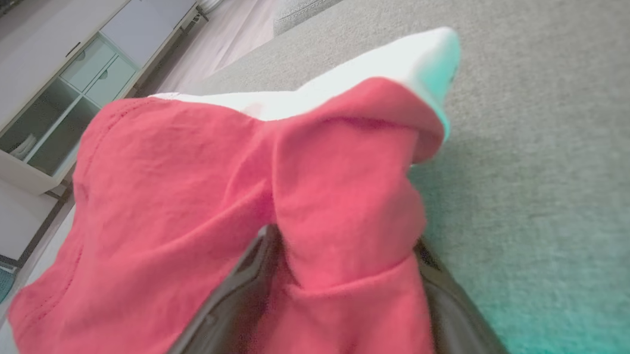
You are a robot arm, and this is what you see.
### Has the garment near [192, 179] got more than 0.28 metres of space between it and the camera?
No.

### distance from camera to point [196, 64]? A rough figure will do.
2.1 metres.

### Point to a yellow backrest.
I'd need a view that shows the yellow backrest, and this one doesn't.

